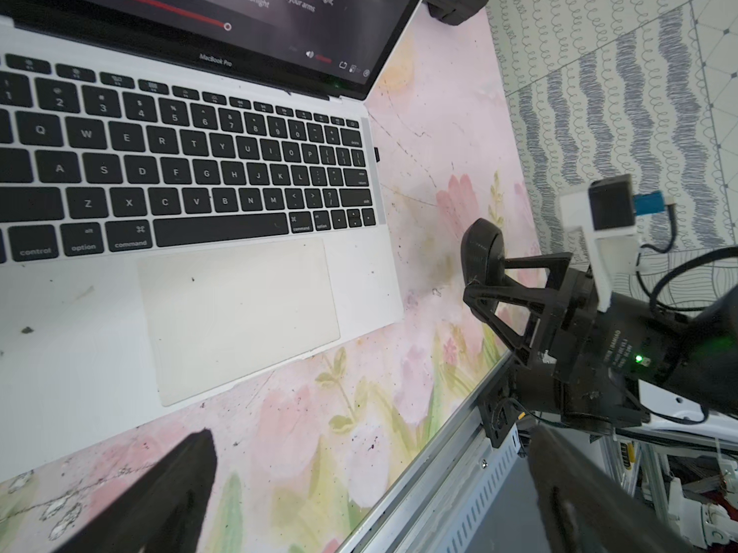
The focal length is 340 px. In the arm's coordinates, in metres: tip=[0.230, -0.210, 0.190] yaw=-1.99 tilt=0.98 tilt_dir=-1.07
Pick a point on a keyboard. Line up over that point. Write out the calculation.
Keyboard: at (124, 162)
Where the gripper would land: (198, 397)
Error right in the image: about -0.059 m
Error up in the image: about 0.129 m
Image right, in the arm's axes = (cos(yaw), sin(yaw)) = (cos(-1.99), sin(-1.99)) = (-0.407, -0.913)
Image up, in the arm's axes = (-sin(yaw), cos(yaw)) = (0.913, -0.407)
Move = error right * image right + error up * image up = -0.059 * (-0.407, -0.913) + 0.129 * (0.913, -0.407) = (0.142, 0.001) m
New position = tip + move = (0.230, -0.210) + (0.142, 0.001) = (0.372, -0.209) m
Length of the move = sqrt(0.142^2 + 0.001^2) = 0.142 m
Lined up already (within 0.02 m)? 0.142 >= 0.02, so no
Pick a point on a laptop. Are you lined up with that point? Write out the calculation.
Laptop: at (147, 240)
Where the gripper would land: (198, 397)
Error right in the image: about -0.040 m
Error up in the image: about 0.088 m
Image right, in the arm's axes = (cos(yaw), sin(yaw)) = (cos(-1.99), sin(-1.99)) = (-0.407, -0.913)
Image up, in the arm's axes = (-sin(yaw), cos(yaw)) = (0.913, -0.407)
Move = error right * image right + error up * image up = -0.040 * (-0.407, -0.913) + 0.088 * (0.913, -0.407) = (0.097, 0.001) m
New position = tip + move = (0.230, -0.210) + (0.097, 0.001) = (0.327, -0.209) m
Length of the move = sqrt(0.097^2 + 0.001^2) = 0.097 m
Lined up (within 0.02 m)? 0.097 >= 0.02, so no
